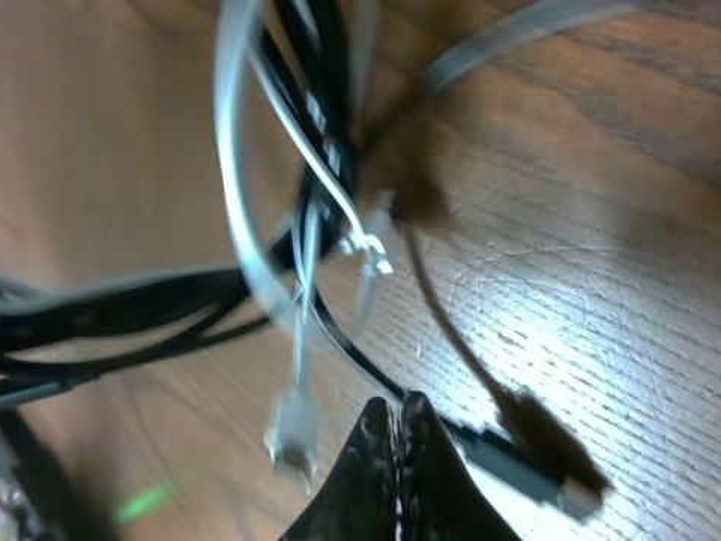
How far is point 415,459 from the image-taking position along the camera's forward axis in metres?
0.069

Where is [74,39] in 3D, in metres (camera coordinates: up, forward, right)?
(0.134, 0.289, -0.166)

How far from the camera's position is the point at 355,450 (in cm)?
7.3

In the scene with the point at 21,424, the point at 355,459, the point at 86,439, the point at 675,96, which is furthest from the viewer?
the point at 21,424

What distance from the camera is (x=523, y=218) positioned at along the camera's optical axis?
0.138m

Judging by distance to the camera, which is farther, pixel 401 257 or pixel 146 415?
pixel 146 415

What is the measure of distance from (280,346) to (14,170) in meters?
0.306

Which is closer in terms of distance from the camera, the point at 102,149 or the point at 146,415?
the point at 102,149

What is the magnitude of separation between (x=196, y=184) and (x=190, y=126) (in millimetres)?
27

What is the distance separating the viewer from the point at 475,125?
143mm

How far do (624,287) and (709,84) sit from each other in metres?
0.051

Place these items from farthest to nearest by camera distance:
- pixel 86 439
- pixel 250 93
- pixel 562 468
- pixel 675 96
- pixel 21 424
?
pixel 21 424, pixel 86 439, pixel 250 93, pixel 562 468, pixel 675 96

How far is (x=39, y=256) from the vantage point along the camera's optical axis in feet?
1.261

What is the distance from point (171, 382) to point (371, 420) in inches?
9.28

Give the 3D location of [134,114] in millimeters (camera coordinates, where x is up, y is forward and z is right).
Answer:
(82, 262, -119)

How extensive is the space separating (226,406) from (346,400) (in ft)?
0.289

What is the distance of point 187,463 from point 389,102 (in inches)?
9.57

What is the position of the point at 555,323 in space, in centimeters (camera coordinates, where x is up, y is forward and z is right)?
(-1.5, 13.8, 5.6)

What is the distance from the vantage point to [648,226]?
0.389 ft

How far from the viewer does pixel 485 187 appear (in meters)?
0.144

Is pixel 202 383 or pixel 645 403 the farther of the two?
pixel 202 383

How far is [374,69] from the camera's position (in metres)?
0.162

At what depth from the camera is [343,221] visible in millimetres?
166
